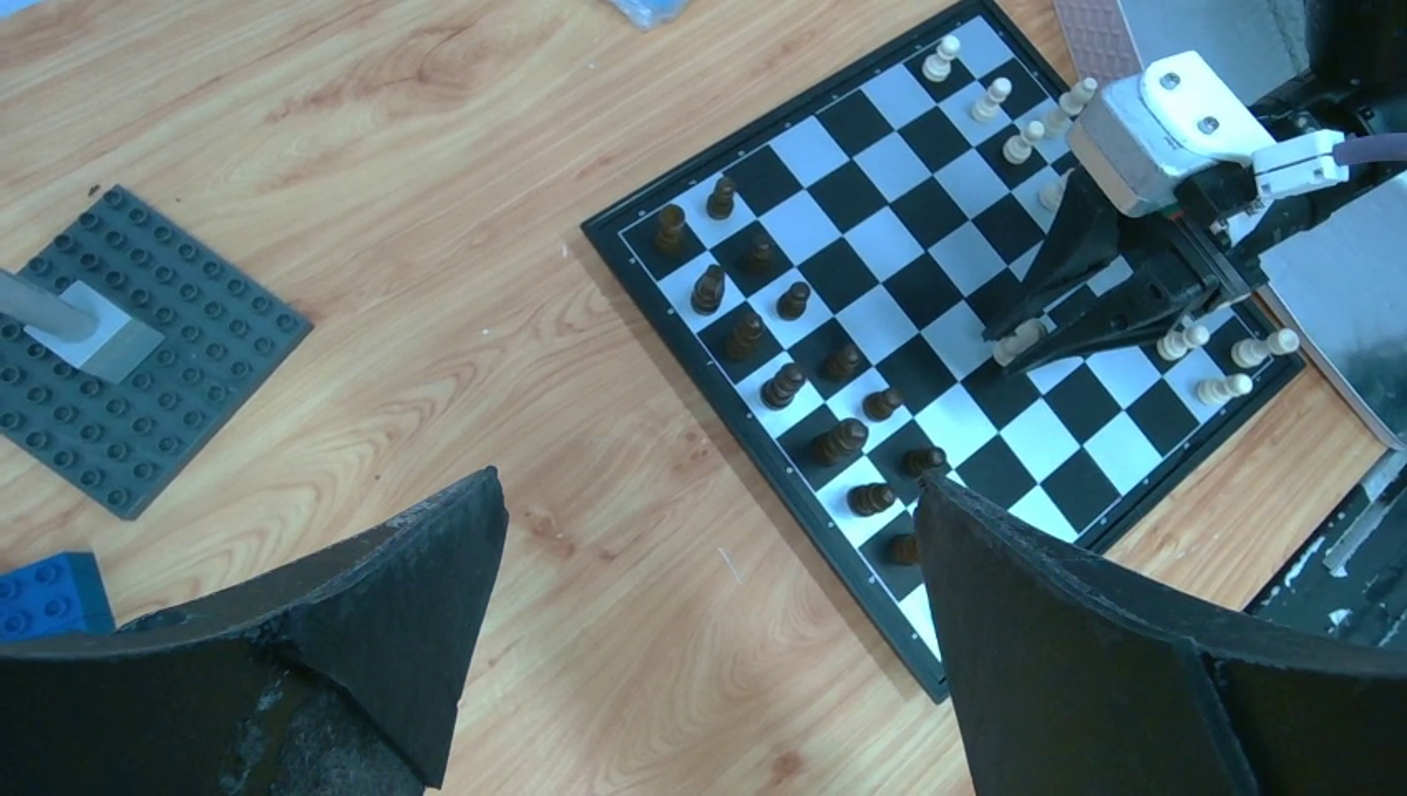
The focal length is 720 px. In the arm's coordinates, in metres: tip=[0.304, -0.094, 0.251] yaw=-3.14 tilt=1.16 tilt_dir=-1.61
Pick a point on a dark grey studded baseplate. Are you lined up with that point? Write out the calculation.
Dark grey studded baseplate: at (115, 435)
Where the gripper would land if lowered vertically: (669, 557)
Offset right in the picture ≈ -0.276 m
Offset up in the picture ≈ 0.052 m
Picture right, in the arm's axes = (cos(yaw), sin(yaw)) = (cos(-3.14), sin(-3.14)) = (-1.000, -0.002)
Picture up, in the arm's axes = (-sin(yaw), cos(yaw)) = (0.002, -1.000)
Move = offset right × picture right + offset up × picture up = -0.276 × (-1.000, -0.002) + 0.052 × (0.002, -1.000) = (0.276, -0.051) m
New position = tip + move = (0.304, -0.094) + (0.276, -0.051) = (0.580, -0.145) m
Distance to move = √(0.276² + (-0.051)²) = 0.281 m
Lined up (within 0.02 m)? 0.281 ≥ 0.02, so no
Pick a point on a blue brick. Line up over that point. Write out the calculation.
Blue brick: at (50, 592)
Where the gripper would land if lowered vertically: (669, 557)
Offset right in the picture ≈ -0.281 m
Offset up in the picture ≈ -0.023 m
Picture right, in the arm's axes = (cos(yaw), sin(yaw)) = (cos(-3.14), sin(-3.14)) = (-1.000, -0.002)
Picture up, in the arm's axes = (-sin(yaw), cos(yaw)) = (0.002, -1.000)
Move = offset right × picture right + offset up × picture up = -0.281 × (-1.000, -0.002) + (-0.023) × (0.002, -1.000) = (0.281, 0.024) m
New position = tip + move = (0.304, -0.094) + (0.281, 0.024) = (0.585, -0.070) m
Distance to move = √(0.281² + 0.024²) = 0.282 m
Lined up before the move (within 0.02 m)? 0.282 ≥ 0.02, so no
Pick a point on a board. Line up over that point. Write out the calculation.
Board: at (886, 198)
Where the gripper would land if lowered vertically: (669, 557)
Offset right in the picture ≈ 0.122 m
Offset up in the picture ≈ 0.209 m
Picture right, in the arm's axes = (cos(yaw), sin(yaw)) = (cos(-3.14), sin(-3.14)) = (-1.000, -0.002)
Picture up, in the arm's axes = (-sin(yaw), cos(yaw)) = (0.002, -1.000)
Move = offset right × picture right + offset up × picture up = 0.122 × (-1.000, -0.002) + 0.209 × (0.002, -1.000) = (-0.122, -0.209) m
New position = tip + move = (0.304, -0.094) + (-0.122, -0.209) = (0.182, -0.303) m
Distance to move = √((-0.122)² + (-0.209)²) = 0.242 m
Lined up before the move (within 0.02 m)? 0.242 ≥ 0.02, so no
